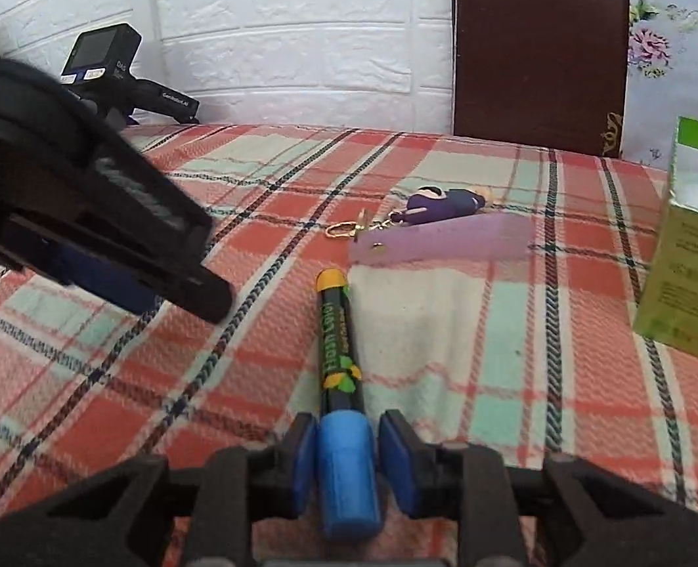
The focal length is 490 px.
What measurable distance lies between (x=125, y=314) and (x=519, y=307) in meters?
0.195

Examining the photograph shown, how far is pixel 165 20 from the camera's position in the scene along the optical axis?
51.9 centimetres

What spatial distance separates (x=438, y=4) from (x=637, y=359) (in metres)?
0.396

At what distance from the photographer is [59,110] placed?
0.084 metres

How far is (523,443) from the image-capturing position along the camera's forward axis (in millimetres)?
153

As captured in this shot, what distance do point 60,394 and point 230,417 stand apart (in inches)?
3.30

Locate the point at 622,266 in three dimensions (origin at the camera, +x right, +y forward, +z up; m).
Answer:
(0.154, 0.245, 0.012)

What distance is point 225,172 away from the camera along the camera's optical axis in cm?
38.8

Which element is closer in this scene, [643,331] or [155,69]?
[643,331]

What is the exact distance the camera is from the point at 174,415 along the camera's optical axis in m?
0.175

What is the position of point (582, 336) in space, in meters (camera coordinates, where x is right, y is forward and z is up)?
(0.103, 0.198, -0.022)

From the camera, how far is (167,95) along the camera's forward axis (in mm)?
495

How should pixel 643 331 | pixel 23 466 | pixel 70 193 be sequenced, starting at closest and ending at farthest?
pixel 70 193 < pixel 23 466 < pixel 643 331

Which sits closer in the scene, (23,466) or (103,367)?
(23,466)

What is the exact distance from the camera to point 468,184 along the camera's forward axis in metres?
0.346

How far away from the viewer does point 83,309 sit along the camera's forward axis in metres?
0.238

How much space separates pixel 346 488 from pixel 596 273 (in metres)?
0.191

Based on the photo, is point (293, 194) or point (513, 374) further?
point (293, 194)

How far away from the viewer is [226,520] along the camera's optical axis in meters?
0.066

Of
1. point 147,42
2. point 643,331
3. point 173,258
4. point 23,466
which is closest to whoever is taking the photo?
point 173,258

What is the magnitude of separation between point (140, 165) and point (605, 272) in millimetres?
231

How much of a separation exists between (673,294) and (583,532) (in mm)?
164

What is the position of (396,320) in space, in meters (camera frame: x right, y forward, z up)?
(0.021, 0.216, -0.016)
